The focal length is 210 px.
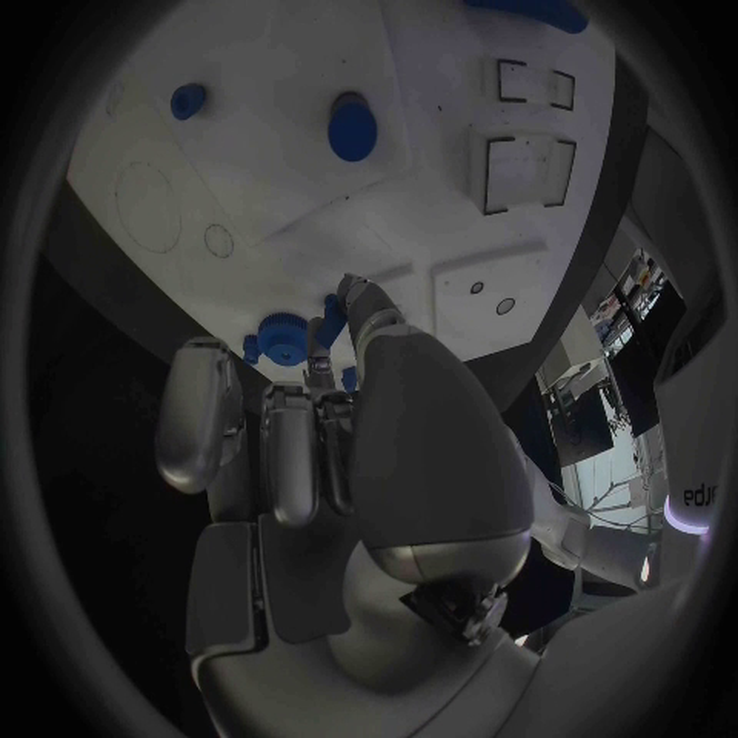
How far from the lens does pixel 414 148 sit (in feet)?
0.298

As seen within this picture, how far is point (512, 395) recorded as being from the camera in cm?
44.8

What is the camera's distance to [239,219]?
0.322 ft

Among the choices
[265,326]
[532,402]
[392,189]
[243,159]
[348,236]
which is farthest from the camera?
[532,402]

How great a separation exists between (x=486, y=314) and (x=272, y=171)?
0.700 feet

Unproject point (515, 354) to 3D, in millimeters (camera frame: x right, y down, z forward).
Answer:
(251, -17, 289)

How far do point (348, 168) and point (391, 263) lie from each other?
0.074 meters

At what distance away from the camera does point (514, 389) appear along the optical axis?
41.8 cm

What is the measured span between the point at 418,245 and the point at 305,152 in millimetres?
95

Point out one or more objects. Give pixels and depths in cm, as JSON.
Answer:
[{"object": "disc", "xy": [282, 337], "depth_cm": 18.4}]

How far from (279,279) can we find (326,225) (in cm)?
5.5

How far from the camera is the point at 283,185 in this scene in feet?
0.294

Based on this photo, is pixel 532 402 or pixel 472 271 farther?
pixel 532 402

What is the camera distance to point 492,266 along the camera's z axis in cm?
14.7

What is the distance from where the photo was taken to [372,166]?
0.088 meters

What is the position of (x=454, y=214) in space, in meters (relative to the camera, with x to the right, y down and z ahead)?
(0.063, -0.086, 0.122)

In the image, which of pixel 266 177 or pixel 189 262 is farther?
pixel 189 262

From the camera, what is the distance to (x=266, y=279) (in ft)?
0.491
